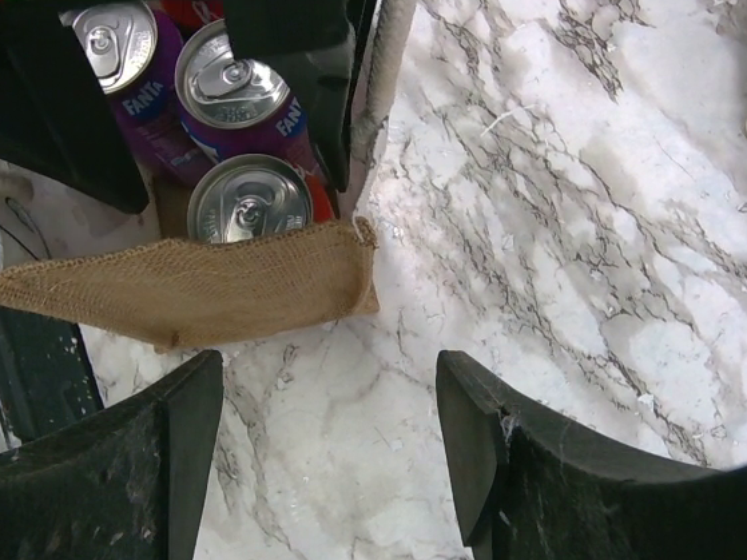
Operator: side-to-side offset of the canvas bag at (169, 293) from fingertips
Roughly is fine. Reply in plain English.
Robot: The side-to-side move that centers the gripper on the canvas bag at (169, 293) is 68 mm to the left.
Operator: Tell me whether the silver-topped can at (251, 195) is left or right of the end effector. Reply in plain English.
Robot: With respect to the fingers, the silver-topped can at (251, 195) is located on the left.
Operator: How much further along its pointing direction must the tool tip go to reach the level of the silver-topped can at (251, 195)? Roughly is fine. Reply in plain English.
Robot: The approach depth from the fingertips to the silver-topped can at (251, 195) is about 92 mm.
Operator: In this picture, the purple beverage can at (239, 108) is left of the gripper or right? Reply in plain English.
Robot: The side of the gripper that the purple beverage can at (239, 108) is on is the left.
